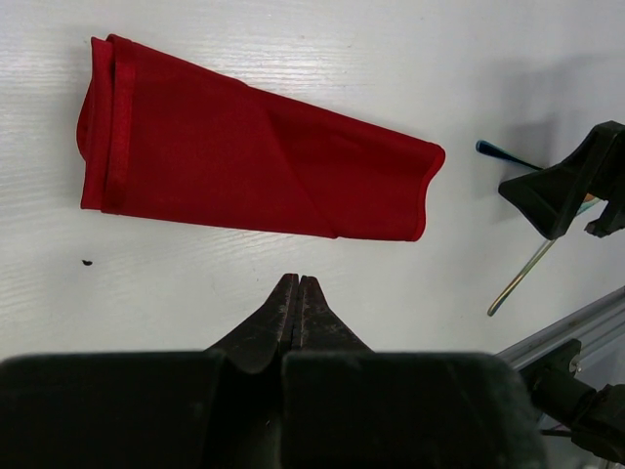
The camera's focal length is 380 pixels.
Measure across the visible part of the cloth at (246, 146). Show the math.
Real span ≈ 23.7 cm
Endpoints: (79, 118), (431, 178)
Apparent span = sqrt((431 - 79)^2 + (178 - 118)^2) = 357 px
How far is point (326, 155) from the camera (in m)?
0.254
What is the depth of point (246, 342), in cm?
8.2
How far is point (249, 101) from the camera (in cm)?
21.5
